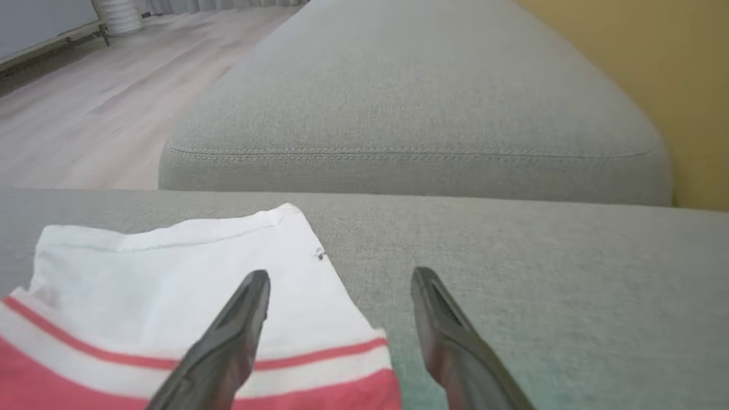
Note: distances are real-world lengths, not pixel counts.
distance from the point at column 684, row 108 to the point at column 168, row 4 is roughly 3899 millimetres
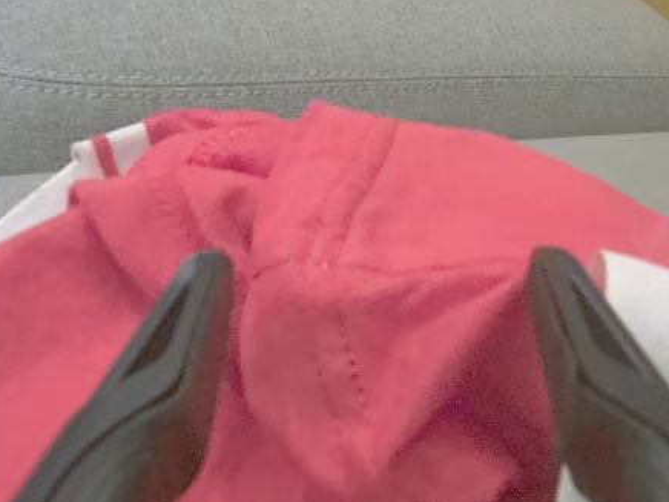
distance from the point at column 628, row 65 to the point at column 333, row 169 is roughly 428 millimetres
